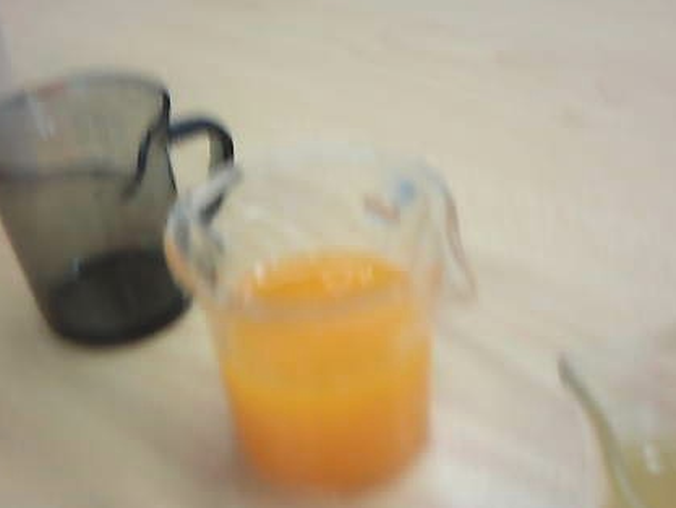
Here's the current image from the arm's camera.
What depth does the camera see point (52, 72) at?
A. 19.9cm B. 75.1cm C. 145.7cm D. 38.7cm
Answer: D. 38.7cm
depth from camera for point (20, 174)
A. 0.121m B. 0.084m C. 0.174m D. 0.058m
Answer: C. 0.174m
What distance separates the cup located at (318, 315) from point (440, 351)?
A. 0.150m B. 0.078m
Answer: B. 0.078m
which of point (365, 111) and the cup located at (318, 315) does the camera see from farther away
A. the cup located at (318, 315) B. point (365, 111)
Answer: B. point (365, 111)
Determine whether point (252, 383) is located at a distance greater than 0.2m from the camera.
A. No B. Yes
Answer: A. No
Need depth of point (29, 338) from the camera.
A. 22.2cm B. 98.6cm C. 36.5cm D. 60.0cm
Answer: A. 22.2cm
